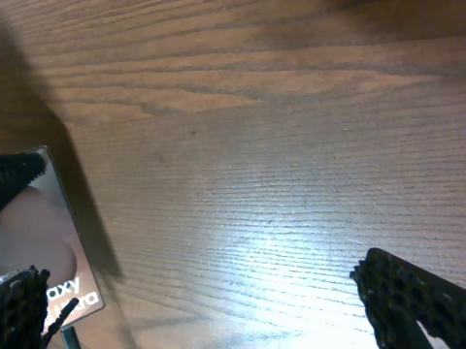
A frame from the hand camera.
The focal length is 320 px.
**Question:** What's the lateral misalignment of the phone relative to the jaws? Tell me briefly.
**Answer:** 14.9 centimeters to the left, more or less.

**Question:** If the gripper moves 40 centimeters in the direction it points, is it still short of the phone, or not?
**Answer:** no

